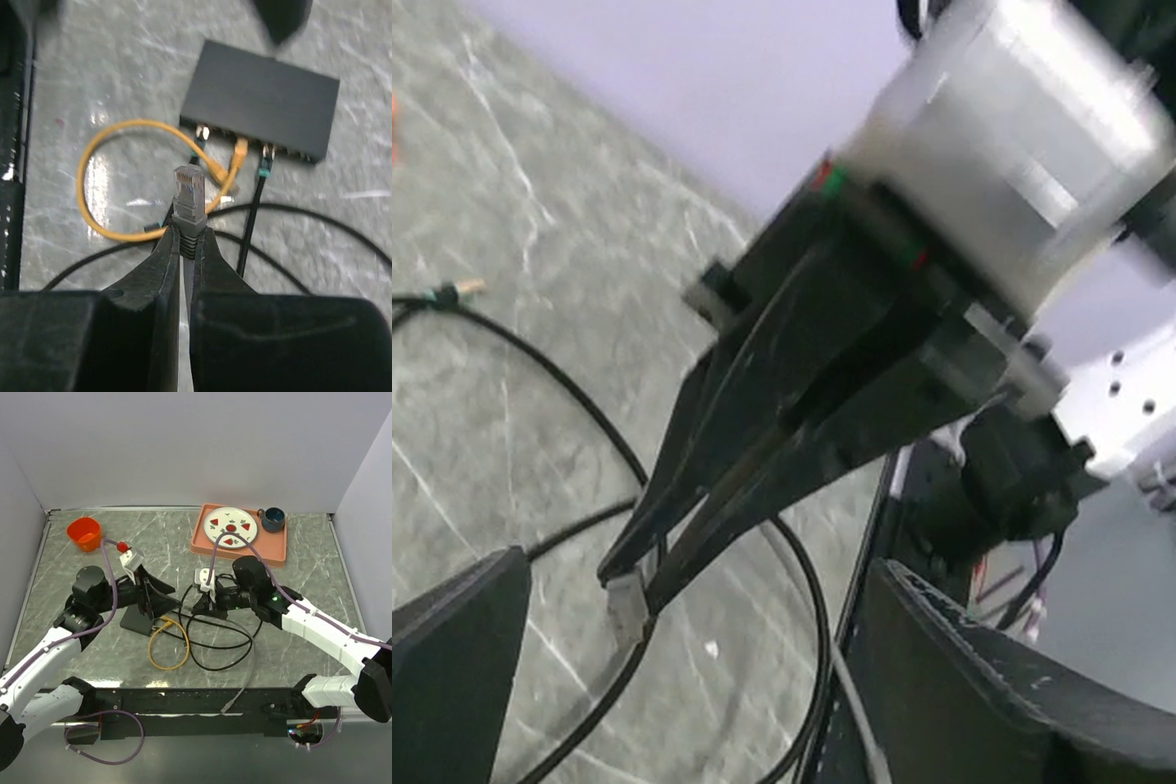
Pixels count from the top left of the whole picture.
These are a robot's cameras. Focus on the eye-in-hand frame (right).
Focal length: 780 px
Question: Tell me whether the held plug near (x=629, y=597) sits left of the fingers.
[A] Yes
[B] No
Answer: [A]

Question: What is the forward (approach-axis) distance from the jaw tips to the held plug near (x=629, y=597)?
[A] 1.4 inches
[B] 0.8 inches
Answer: [A]

